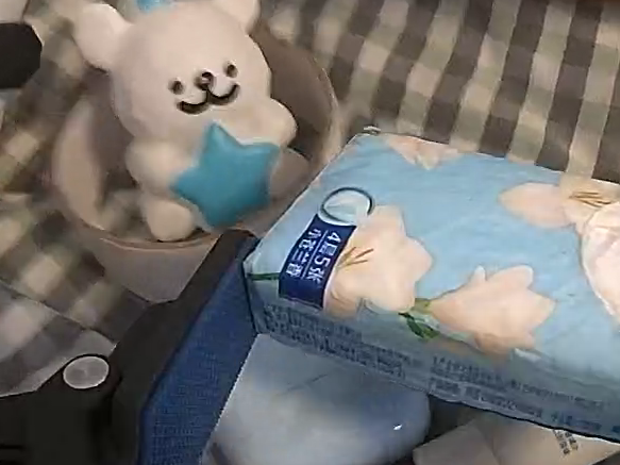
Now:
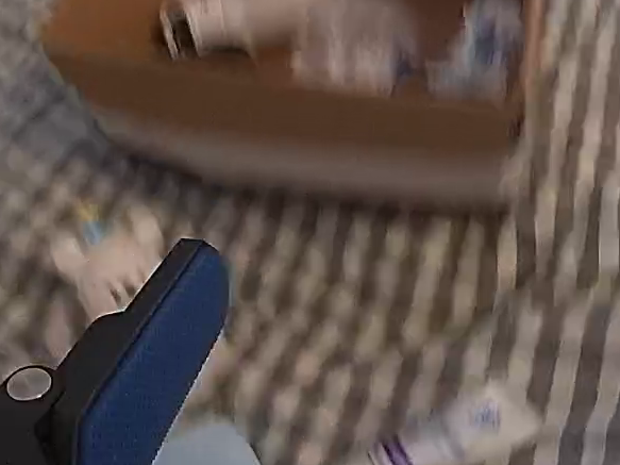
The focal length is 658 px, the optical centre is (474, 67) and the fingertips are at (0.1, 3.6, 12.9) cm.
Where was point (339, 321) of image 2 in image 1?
[530, 150]
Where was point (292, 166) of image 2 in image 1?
out of view
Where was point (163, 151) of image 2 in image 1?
out of view
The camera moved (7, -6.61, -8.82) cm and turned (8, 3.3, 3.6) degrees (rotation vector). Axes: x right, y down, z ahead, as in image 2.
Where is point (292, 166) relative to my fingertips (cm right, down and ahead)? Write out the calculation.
In image 1: out of view, so can't triangulate
Depth: about 28.9 cm
Right of the camera: about -8.2 cm
Down from the camera: about 4.5 cm
Offset = (right, down, depth) - fingertips = (-8.2, 4.5, 28.9) - (0.1, 3.6, 12.9) = (-8.3, 0.9, 16.0) cm
Between the fingers? no
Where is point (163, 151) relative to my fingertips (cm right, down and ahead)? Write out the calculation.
In image 1: out of view, so can't triangulate
Depth: about 29.9 cm
Right of the camera: about -15.4 cm
Down from the camera: about 4.2 cm
Offset = (right, down, depth) - fingertips = (-15.4, 4.2, 29.9) - (0.1, 3.6, 12.9) = (-15.5, 0.6, 17.0) cm
Between the fingers? no
